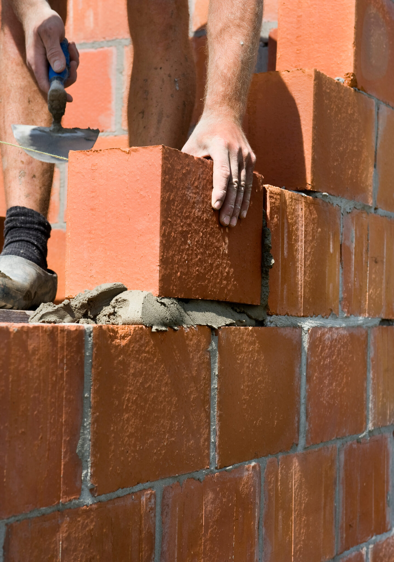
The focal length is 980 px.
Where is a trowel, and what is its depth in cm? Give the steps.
Location: (55, 133)
Edge pixels: (50, 161), (65, 39)
Apparent size = sqrt((65 - 50)**2 + (161 - 39)**2) = 123 px
Physical size ~ 22.2 cm
Depth = focal length * physical size / apparent size = 980 * 22.2 / 123 = 176.9 cm
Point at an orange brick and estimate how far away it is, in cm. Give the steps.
Location: (157, 227)
Edge pixels: (67, 193), (259, 266)
Apparent size = sqrt((259 - 67)**2 + (266 - 193)**2) = 205 px
Physical size ~ 30.2 cm
Depth = focal length * physical size / apparent size = 980 * 30.2 / 205 = 144.4 cm
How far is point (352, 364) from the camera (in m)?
1.93
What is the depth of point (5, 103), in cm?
187.5
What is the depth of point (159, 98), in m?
1.97
